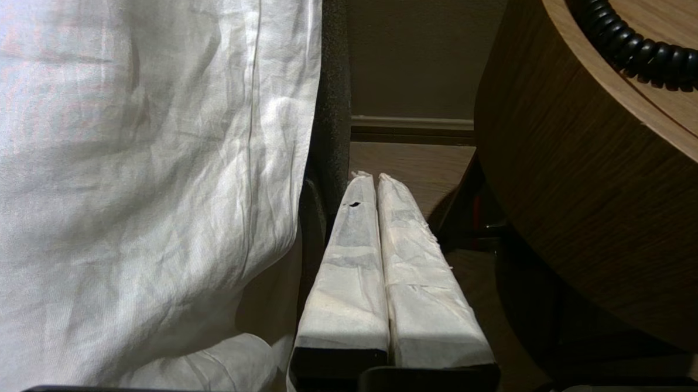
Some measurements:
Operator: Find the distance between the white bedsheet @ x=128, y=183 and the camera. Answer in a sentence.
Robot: The distance from the camera to the white bedsheet @ x=128, y=183 is 15 cm.
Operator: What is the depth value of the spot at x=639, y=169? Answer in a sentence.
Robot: Relative to the camera, the spot at x=639, y=169 sits at a depth of 20 cm.
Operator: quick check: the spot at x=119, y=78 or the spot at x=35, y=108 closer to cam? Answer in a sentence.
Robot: Measured from the camera, the closer of the spot at x=119, y=78 and the spot at x=35, y=108 is the spot at x=35, y=108.
